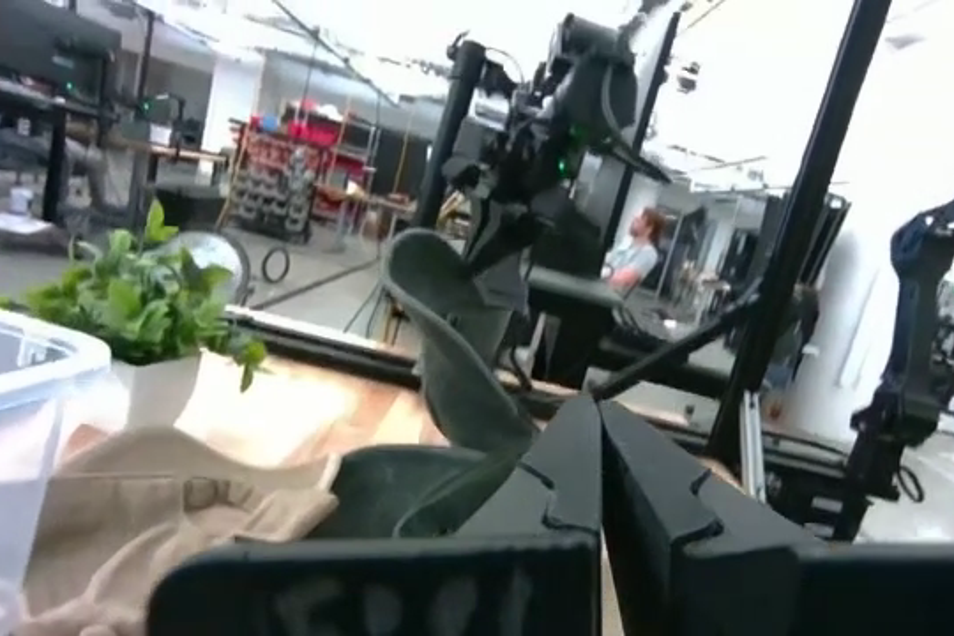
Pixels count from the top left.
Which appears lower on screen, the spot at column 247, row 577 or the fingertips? The spot at column 247, row 577 is lower in the image.
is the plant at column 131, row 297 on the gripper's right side no
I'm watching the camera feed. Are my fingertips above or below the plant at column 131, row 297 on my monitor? In the frame, the fingertips are below the plant at column 131, row 297.
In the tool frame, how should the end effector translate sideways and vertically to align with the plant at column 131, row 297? Move 12.5in to the left and 2.6in down.
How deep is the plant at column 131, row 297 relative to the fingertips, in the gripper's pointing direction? That'd be 11.8in.
